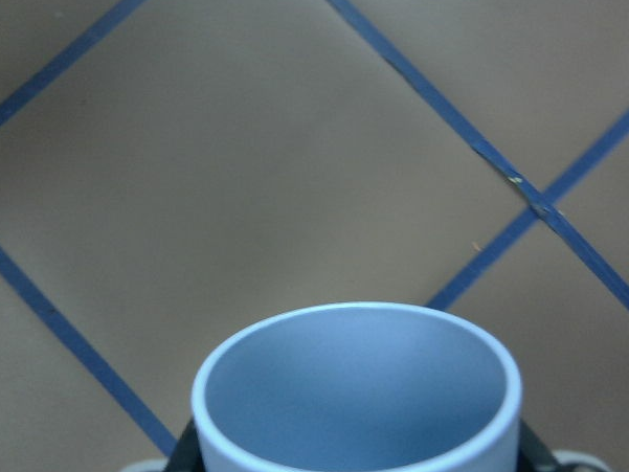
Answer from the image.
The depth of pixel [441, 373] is 15 cm.
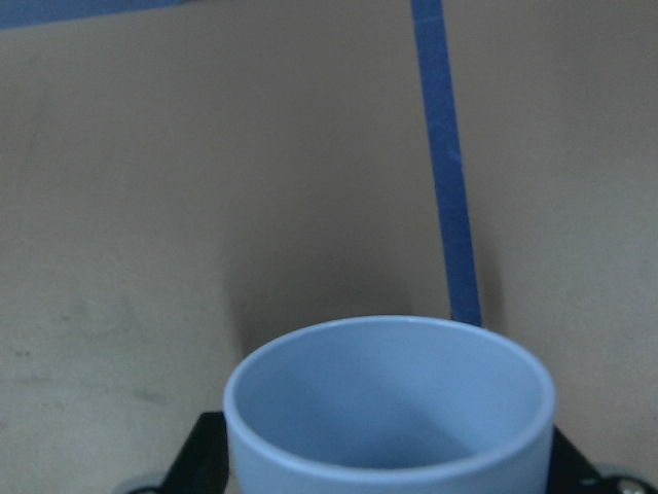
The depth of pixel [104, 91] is 14 cm.
